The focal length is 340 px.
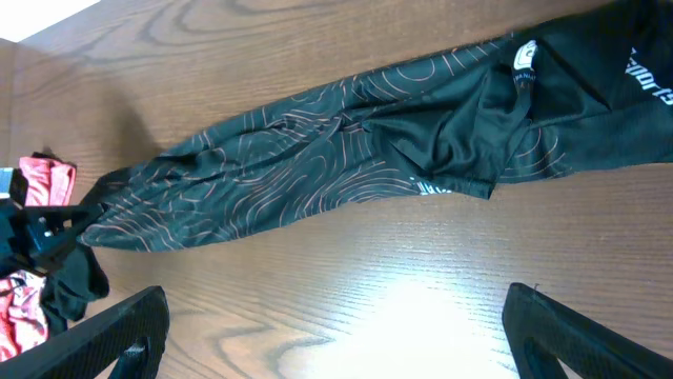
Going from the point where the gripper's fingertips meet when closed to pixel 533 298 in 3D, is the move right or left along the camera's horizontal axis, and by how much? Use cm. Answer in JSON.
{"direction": "right", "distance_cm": 4.9}

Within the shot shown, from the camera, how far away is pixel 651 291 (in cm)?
24.9

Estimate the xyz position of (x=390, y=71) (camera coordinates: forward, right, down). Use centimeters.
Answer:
(34.5, 5.8, -11.8)

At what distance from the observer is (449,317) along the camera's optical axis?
316 mm

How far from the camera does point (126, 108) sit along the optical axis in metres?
0.58

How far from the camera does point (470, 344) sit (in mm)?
306

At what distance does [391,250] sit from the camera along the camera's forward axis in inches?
13.61

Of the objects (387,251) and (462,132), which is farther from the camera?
(387,251)

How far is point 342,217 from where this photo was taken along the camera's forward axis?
1.227 ft

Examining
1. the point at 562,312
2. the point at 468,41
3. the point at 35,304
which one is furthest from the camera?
the point at 35,304

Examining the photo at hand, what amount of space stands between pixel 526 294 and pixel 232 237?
1.319ft

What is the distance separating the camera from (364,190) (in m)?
0.36

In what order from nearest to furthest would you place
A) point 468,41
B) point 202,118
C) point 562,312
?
point 562,312, point 468,41, point 202,118

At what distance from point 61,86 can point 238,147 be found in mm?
533

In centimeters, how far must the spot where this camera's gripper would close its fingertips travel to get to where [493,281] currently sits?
25.3

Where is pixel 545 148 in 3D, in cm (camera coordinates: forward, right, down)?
(27.1, 17.0, -3.1)

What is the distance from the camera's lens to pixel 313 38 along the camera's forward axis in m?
0.40

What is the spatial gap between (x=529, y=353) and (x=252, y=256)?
15.02 inches

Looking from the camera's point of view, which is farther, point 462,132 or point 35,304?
point 35,304

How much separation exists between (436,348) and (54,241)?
451mm

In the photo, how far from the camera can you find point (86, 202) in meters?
0.50

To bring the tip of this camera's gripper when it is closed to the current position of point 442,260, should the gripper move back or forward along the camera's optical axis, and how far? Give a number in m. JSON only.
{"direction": "forward", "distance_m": 0.226}

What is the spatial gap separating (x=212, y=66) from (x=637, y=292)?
524 mm

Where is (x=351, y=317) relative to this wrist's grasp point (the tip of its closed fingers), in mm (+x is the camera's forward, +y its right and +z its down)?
(268, 20, 103)

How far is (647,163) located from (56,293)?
844mm

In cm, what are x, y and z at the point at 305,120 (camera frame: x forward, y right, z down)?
(40.0, -3.3, -7.9)

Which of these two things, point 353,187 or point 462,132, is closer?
point 462,132
